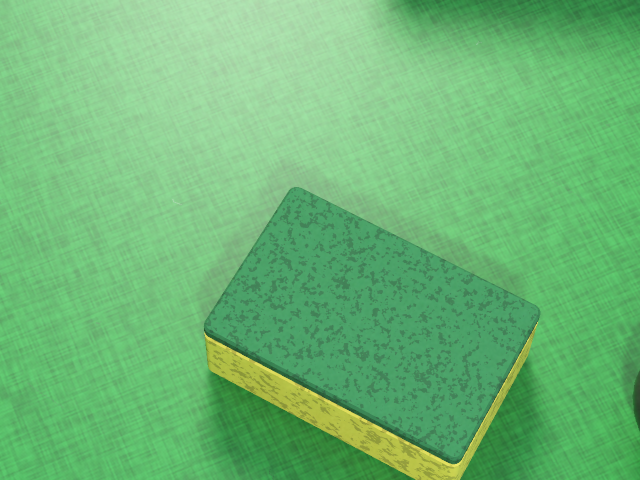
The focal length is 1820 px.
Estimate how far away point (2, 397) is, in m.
0.702
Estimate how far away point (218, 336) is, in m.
0.671
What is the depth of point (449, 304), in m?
0.678
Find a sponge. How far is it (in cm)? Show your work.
Position in the image: (369, 337)
Endpoints: (239, 267), (500, 405)
Size in the image = sqrt((500 - 239)**2 + (405 - 267)**2) = 295 px
Actual size ~ 11.1 cm
Depth = focal length * actual size / size in the image = 1820 * 11.1 / 295 = 68.5 cm
